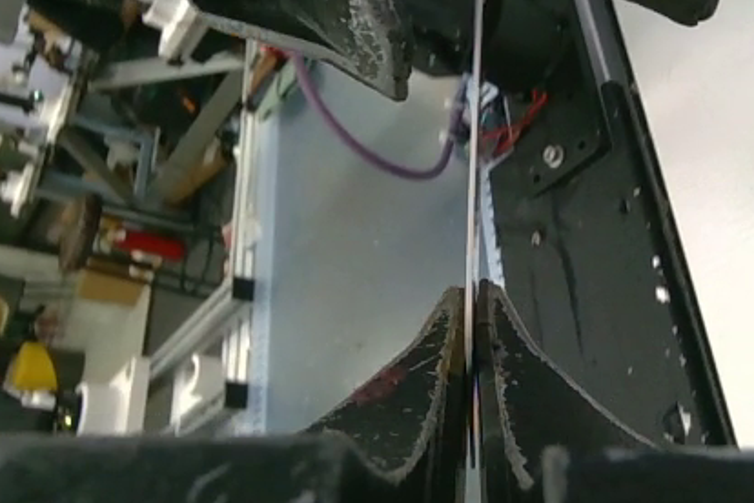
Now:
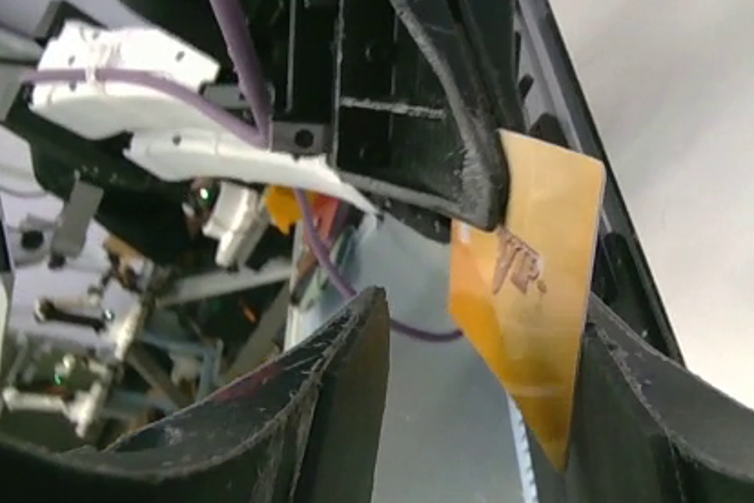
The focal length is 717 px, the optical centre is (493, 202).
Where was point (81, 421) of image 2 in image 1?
[15, 201]
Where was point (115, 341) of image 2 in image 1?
[47, 124]
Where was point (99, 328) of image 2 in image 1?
[28, 109]
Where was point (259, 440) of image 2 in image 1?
on the gripper
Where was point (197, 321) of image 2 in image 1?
[132, 107]
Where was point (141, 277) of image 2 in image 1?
[69, 57]
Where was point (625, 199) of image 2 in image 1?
[627, 45]
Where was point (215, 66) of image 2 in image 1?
out of view
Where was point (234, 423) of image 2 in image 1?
on the gripper
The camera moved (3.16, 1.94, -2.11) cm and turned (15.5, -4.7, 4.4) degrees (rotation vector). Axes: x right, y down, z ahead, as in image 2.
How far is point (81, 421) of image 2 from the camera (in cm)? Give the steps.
Same point in image 1: (15, 201)
Lens distortion: small
Corrected for the turn = (15, 201) rotated by (-15.5, 4.7, -4.4) degrees = (86, 430)
Parallax in y = 430 − 421 = 9 px, too small to triangulate
Estimated depth ≈ 309.6 cm
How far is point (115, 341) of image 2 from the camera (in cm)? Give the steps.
Same point in image 1: (47, 124)
Lens distortion: small
Corrected for the turn = (47, 124) rotated by (-15.5, 4.7, -4.4) degrees = (123, 350)
Parallax in y = 350 − 341 = 9 px, too small to triangulate
Estimated depth ≈ 277.4 cm
